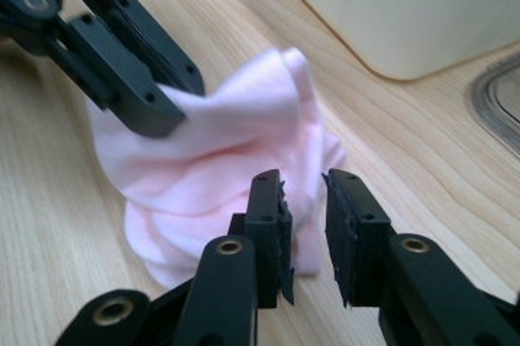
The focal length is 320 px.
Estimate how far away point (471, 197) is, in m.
0.156
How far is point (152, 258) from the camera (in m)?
0.107
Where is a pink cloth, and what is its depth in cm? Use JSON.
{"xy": [251, 132], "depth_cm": 9.7}
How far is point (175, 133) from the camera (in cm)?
9.5
